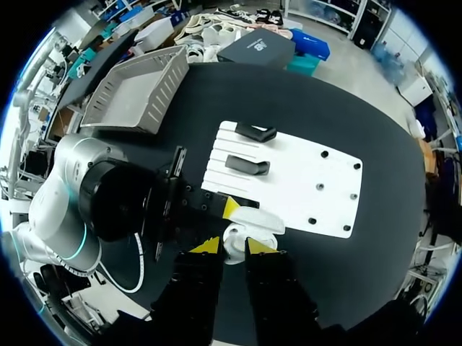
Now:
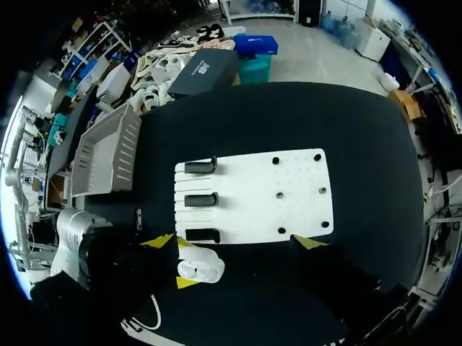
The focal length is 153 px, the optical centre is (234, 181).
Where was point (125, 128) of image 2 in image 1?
[172, 68]
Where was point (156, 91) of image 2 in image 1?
[201, 51]
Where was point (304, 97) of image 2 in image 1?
[356, 110]
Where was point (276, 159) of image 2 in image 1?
[326, 153]
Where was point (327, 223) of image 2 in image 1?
[349, 228]
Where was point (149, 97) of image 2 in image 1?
[194, 54]
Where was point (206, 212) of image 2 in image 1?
[242, 180]
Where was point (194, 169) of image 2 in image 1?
[246, 132]
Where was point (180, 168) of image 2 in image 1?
[227, 126]
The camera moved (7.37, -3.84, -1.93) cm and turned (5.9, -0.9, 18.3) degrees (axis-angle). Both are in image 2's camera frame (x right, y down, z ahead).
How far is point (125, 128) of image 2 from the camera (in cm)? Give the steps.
In image 1: (172, 68)
Lens distortion: too large to triangulate
Estimated depth ≈ 29.9 cm
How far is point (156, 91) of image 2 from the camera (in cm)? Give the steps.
In image 1: (201, 51)
Lens distortion: too large to triangulate
Estimated depth ≈ 63.5 cm
